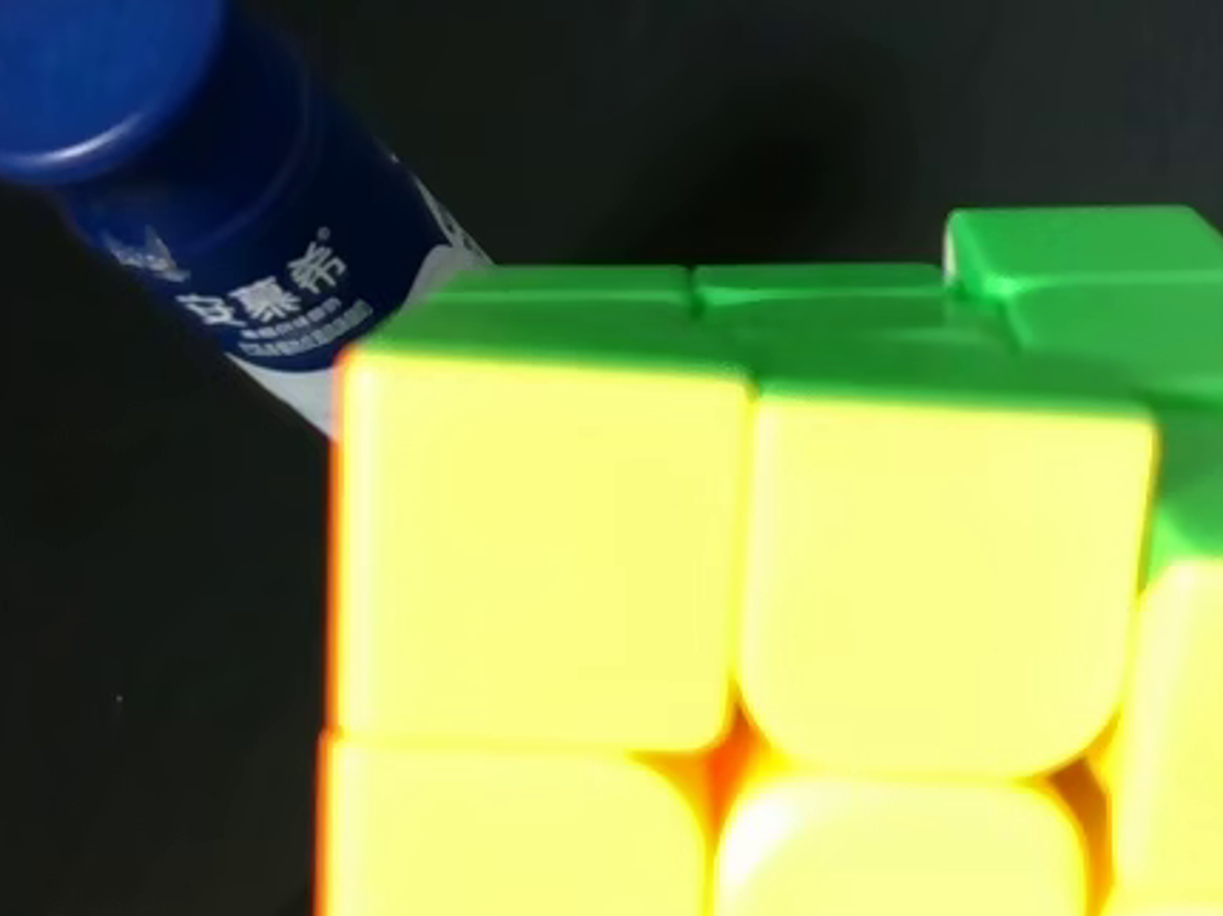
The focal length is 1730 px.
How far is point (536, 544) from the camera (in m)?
0.08
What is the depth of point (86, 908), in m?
0.41
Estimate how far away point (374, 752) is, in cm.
8.3
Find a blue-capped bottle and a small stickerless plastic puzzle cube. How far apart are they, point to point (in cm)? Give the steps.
Blue-capped bottle: at (106, 78), depth ≈ 24.5 cm
Small stickerless plastic puzzle cube: at (925, 718), depth ≈ 8.3 cm
Gap in the image plane ≈ 12.2 cm
Depth gap = 24.5 − 8.3 = 16.2 cm
Total distance = √(gap in the image plane² + depth gap²) = √(12.2² + 16.2²) = 20.3 cm
